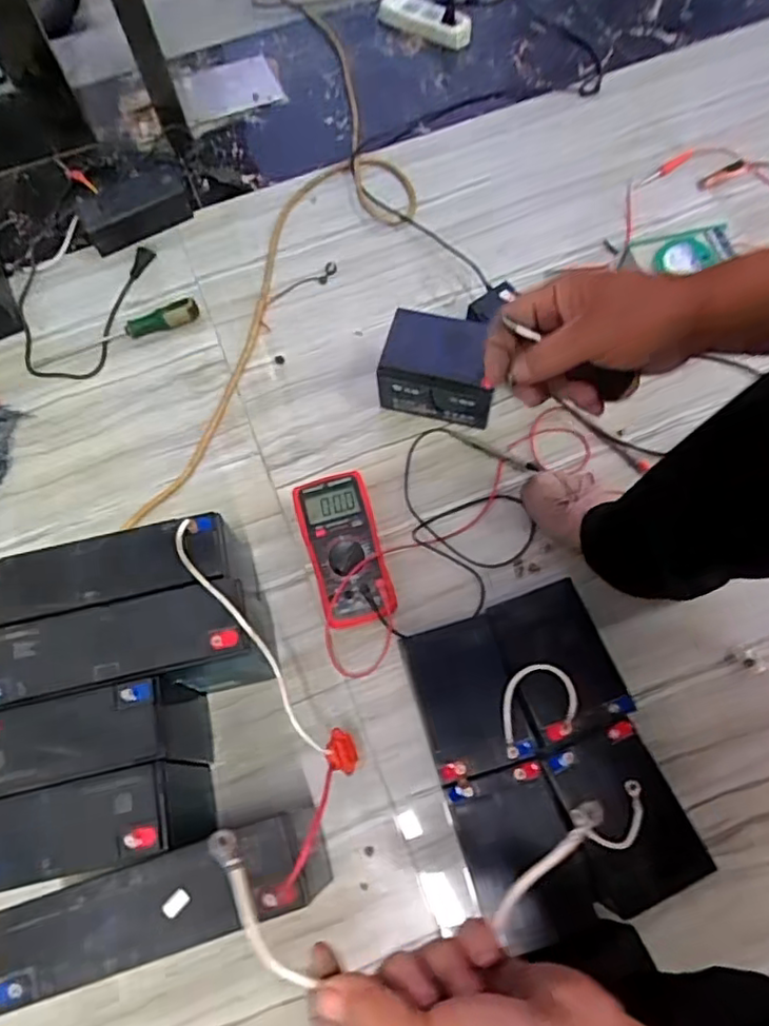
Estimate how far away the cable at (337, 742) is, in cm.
64.1
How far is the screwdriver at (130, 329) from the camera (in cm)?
96.0
